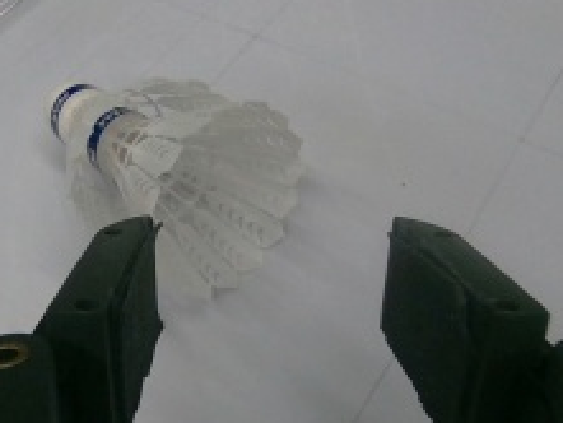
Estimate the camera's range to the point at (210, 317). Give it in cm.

Around 18.2 cm.

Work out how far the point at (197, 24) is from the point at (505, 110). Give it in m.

0.140 m or so.

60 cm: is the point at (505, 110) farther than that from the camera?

No.

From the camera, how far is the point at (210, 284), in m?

0.187 m, roughly.

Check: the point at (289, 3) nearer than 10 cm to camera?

No.

